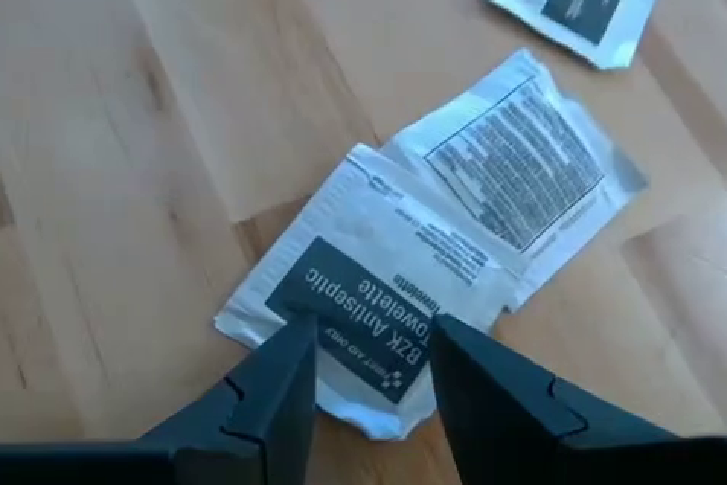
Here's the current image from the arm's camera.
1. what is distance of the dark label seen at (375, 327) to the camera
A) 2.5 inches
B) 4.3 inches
B
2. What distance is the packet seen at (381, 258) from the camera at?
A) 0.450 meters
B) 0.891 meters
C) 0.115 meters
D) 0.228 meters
C
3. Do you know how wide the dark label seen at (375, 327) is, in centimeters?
2.0 centimeters.
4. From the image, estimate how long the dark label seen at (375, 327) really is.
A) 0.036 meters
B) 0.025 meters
A
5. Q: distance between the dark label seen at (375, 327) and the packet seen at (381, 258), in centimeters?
1.6 centimeters.
